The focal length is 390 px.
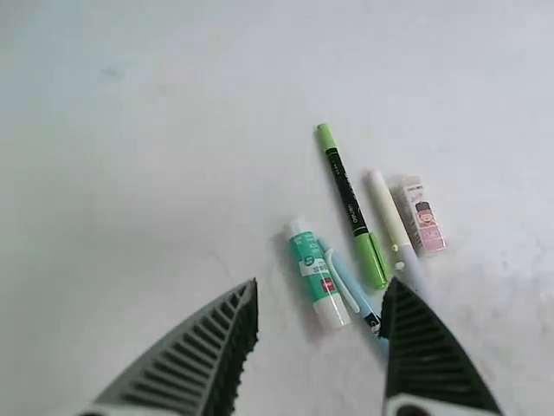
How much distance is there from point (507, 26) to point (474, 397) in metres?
0.310

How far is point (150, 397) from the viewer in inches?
3.17

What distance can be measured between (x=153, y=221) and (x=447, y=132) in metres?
0.216

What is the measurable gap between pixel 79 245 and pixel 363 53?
245 mm

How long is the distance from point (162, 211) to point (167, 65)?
11.1cm

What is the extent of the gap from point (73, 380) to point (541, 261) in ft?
1.027

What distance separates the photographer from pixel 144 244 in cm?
26.9

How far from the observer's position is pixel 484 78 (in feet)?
0.945

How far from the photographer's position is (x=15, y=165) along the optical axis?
28.3cm

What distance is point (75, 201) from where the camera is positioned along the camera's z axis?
277mm

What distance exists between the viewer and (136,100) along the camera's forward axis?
0.956ft

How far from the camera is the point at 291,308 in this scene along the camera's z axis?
0.842 feet

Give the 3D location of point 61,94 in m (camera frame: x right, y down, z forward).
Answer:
(-0.154, -0.081, 0.294)

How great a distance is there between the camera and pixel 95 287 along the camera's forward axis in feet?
0.865

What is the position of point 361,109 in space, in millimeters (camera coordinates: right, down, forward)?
(66, -68, 285)

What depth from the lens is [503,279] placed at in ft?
0.846

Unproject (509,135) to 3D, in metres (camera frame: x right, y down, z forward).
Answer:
(0.169, -0.048, 0.278)

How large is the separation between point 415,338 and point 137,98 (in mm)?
261
